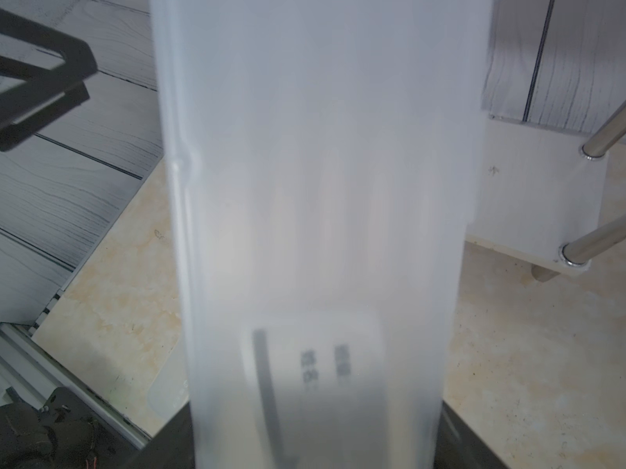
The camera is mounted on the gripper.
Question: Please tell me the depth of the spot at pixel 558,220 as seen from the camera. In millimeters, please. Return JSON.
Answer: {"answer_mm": 334}

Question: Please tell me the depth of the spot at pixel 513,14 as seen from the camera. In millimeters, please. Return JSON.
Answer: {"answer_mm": 417}

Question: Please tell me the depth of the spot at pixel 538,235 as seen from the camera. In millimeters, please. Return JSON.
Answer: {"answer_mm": 331}

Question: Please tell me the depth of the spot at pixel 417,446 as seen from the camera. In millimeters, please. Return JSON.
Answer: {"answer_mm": 73}

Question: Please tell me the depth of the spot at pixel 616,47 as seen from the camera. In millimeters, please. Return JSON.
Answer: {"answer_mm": 386}

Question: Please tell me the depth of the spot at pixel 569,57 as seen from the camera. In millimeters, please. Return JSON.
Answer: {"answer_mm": 417}

